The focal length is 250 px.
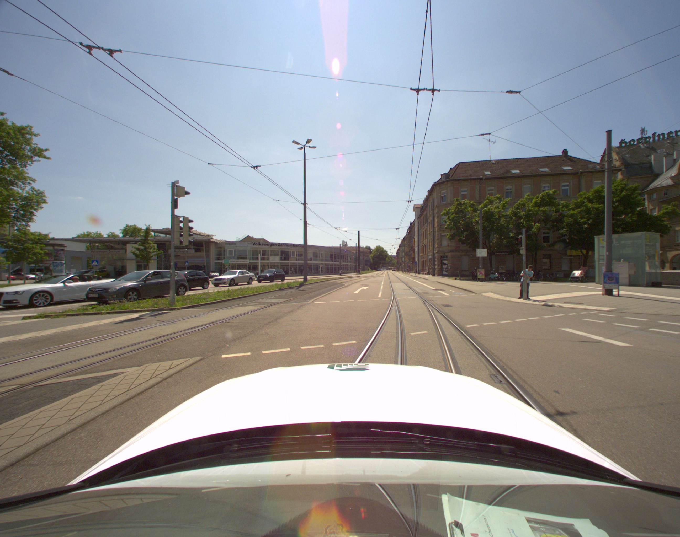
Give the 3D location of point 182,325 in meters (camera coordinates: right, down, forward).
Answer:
(-4.41, 1.57, 6.93)

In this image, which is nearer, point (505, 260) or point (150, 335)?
point (150, 335)

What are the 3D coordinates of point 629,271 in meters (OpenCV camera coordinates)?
(21.63, 0.31, 19.35)

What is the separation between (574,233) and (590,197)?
14.9 feet

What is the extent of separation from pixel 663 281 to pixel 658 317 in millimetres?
21315

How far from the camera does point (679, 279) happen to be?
827 inches

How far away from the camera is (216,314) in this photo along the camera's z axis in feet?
28.1

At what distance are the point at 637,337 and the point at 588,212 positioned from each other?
3357cm

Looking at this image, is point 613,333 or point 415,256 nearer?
point 613,333

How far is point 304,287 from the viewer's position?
69.7 ft

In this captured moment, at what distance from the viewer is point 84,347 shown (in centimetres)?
497

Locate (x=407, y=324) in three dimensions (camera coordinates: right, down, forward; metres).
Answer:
(1.72, 1.56, 7.00)

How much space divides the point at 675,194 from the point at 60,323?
226 feet

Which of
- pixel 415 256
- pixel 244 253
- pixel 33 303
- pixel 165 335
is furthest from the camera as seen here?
pixel 415 256

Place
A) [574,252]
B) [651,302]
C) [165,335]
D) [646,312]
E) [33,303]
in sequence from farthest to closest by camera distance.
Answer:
[574,252]
[651,302]
[33,303]
[646,312]
[165,335]

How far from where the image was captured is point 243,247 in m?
53.1

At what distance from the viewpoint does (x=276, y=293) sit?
1596 cm

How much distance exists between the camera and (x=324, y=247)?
6451 cm

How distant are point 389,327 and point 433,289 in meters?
13.7

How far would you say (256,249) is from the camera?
54.1 m

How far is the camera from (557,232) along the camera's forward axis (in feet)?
125

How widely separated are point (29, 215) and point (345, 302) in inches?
1372
